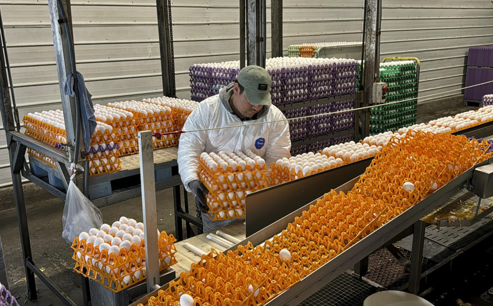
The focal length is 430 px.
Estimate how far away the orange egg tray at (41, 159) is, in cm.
422.9
